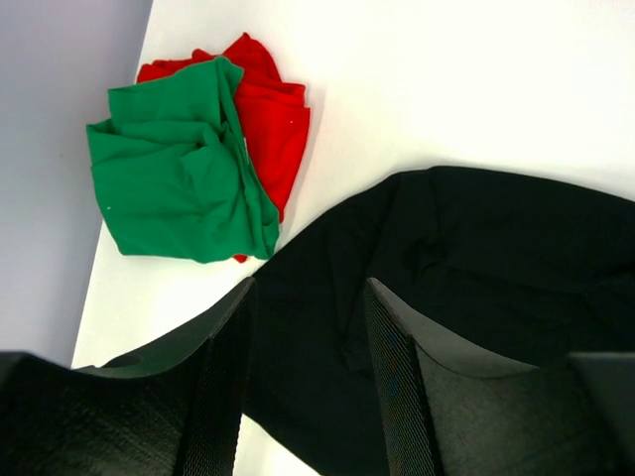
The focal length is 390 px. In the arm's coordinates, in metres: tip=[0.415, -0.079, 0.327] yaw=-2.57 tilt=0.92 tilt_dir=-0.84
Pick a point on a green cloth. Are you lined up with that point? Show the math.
Green cloth: pixel (180, 192)
Going straight down, the gripper lands at: (364, 263)
Gap right in the picture ≈ -0.209 m
Gap up in the picture ≈ 0.081 m
Picture right, in the arm's axes = (cos(yaw), sin(yaw)) = (cos(-2.57), sin(-2.57)) = (-0.841, -0.541)
Picture up, in the arm's axes = (-sin(yaw), cos(yaw)) = (0.541, -0.841)
Move = gap right × picture right + gap up × picture up = -0.209 × (-0.841, -0.541) + 0.081 × (0.541, -0.841) = (0.220, 0.045) m
Goal = tip + move = (0.415, -0.079) + (0.220, 0.045) = (0.635, -0.034) m
Distance to move = √(0.220² + 0.045²) = 0.225 m
Lined up (within 0.02 m)? 0.225 ≥ 0.02, so no
